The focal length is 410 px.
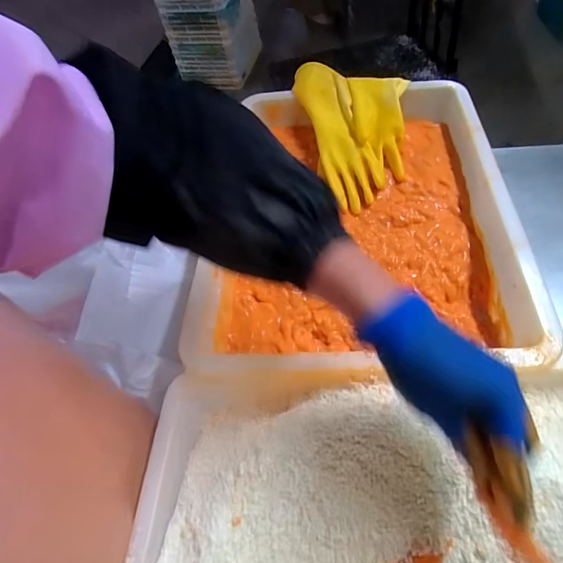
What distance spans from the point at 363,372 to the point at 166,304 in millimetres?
398

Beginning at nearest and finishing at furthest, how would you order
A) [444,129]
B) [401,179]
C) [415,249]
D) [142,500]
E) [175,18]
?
[142,500] → [415,249] → [401,179] → [444,129] → [175,18]

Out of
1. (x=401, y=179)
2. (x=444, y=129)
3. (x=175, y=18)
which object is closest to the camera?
(x=401, y=179)

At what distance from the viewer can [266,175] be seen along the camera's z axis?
277 mm

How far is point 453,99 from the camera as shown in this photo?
2.074 feet

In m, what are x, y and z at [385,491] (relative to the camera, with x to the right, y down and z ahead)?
(0.092, 0.177, 0.366)

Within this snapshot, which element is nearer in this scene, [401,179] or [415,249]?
[415,249]

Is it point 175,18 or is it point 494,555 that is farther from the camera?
point 175,18

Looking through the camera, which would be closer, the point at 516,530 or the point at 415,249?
the point at 516,530

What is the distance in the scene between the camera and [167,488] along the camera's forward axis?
0.414 metres

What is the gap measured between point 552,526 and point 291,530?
0.210 metres

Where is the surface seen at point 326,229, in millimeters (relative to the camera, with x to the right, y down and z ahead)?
(32, -37, 280)

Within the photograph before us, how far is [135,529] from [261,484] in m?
0.104

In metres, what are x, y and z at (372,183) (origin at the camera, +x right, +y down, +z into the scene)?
(0.140, -0.150, 0.599)

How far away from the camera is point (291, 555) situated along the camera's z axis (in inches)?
14.93

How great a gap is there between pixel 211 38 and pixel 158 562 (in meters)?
2.558

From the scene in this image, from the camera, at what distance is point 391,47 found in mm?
2255

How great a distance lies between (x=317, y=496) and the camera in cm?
38.3

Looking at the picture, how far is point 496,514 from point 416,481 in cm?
9.2

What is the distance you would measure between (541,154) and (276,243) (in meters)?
0.685

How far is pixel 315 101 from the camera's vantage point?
65.8 centimetres

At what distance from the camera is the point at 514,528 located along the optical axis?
0.857 ft

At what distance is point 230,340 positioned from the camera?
0.518 meters
